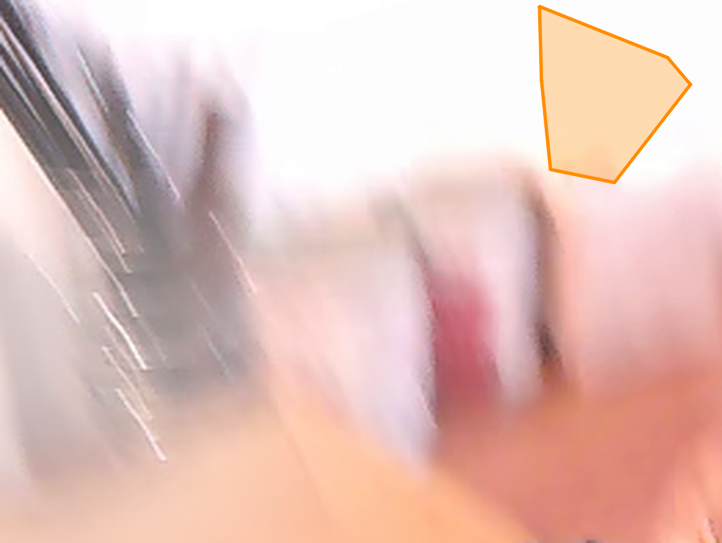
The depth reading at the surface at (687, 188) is 73.5cm.
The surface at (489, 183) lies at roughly 68.3cm from the camera.
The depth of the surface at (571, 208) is 70.7cm.
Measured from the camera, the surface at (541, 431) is 64.0cm away.
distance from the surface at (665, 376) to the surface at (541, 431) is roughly 8.9cm
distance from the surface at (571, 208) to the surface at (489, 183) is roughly 5.7cm
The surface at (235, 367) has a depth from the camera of 64.1cm.
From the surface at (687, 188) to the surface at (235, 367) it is 29.3cm.
